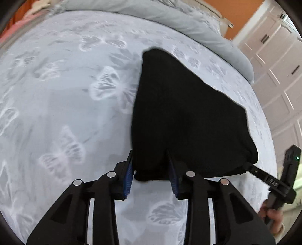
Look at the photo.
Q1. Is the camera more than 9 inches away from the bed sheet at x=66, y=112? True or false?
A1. False.

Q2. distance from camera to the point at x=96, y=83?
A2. About 7.4 inches.

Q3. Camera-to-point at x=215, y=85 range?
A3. About 13.7 inches.

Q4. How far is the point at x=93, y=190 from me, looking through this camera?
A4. About 2.4 inches.

